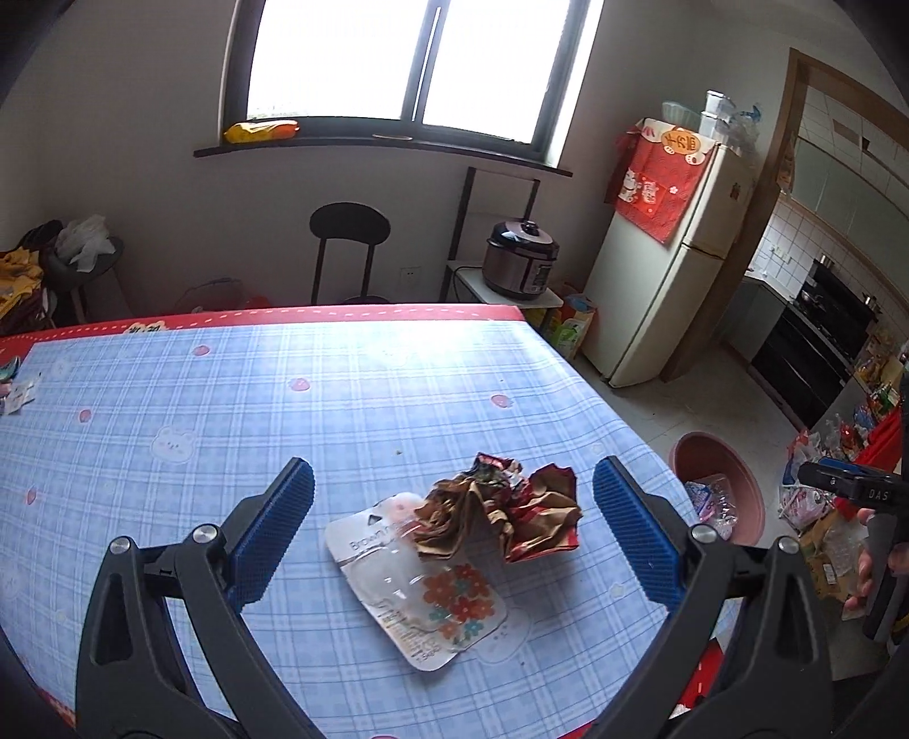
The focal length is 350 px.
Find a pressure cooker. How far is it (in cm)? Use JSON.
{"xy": [522, 252], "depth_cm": 120.0}
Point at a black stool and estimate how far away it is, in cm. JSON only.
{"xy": [355, 221], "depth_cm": 91.2}
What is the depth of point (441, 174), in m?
1.233
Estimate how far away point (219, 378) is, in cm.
39.4
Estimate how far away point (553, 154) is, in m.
1.411
